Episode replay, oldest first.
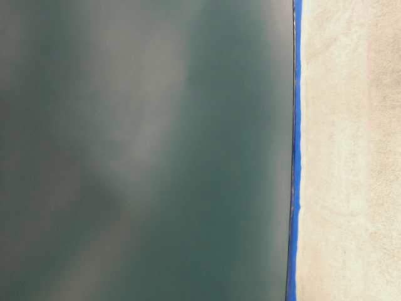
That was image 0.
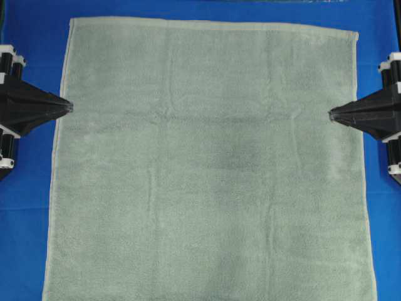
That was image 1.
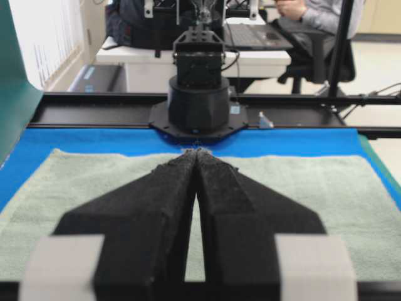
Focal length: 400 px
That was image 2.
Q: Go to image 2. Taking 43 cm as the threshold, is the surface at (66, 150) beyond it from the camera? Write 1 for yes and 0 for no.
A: 1
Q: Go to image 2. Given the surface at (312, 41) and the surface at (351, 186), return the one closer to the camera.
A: surface at (351, 186)
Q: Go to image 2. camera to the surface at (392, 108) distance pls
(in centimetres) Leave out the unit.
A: 98.3
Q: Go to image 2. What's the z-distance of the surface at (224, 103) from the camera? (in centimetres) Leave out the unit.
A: 81.4
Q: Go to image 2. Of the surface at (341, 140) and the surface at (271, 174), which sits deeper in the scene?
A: surface at (341, 140)
